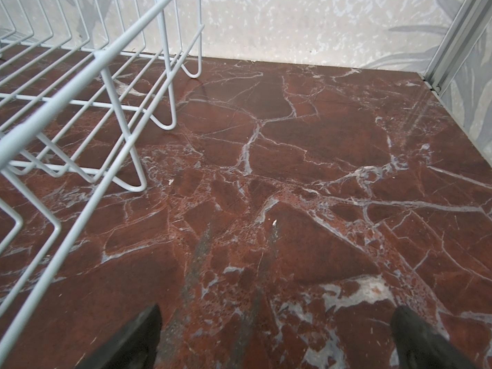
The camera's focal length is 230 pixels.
### how much further forward from fingertips to the dish rack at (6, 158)
Report lengths in cm.
0.8

### Determine whether the dish rack is positioned to the right of the gripper in the frame.
no

